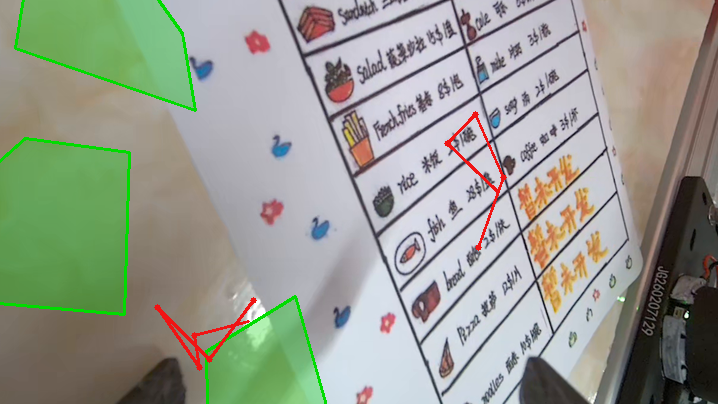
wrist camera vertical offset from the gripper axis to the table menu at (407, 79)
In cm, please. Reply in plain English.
Move 4.5 cm up.
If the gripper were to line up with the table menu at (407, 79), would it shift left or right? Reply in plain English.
Confirmed: right.
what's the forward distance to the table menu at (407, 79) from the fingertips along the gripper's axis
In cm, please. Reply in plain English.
About 7.5 cm.
